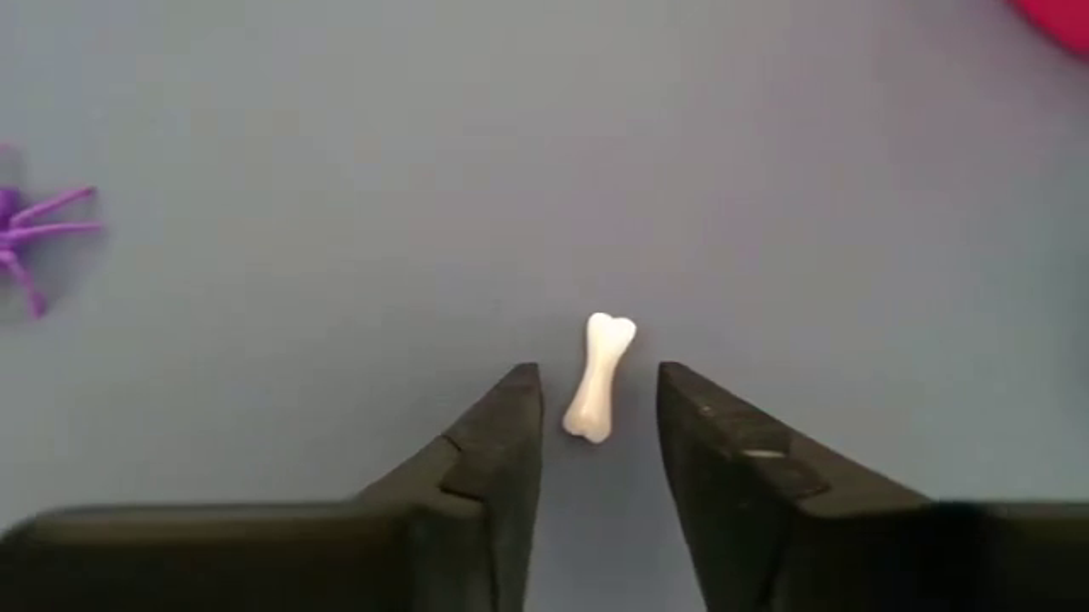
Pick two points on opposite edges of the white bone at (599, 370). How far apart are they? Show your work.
Real size ≈ 2.4 cm
Opposite edges: (583, 437), (613, 318)
Size in the image = sqrt((613 - 583)^2 + (437 - 318)^2) = 123 px
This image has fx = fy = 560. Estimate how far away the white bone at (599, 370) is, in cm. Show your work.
Distance from the camera = focal length * real size / size in the image = 560 * 2.4 / 123 = 10.9 cm
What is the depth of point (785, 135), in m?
0.13
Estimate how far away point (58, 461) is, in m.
0.10
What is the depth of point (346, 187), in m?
0.11
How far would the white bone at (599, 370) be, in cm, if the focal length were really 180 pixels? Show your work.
Distance from the camera = focal length * real size / size in the image = 180 * 2.4 / 123 = 3.5 cm
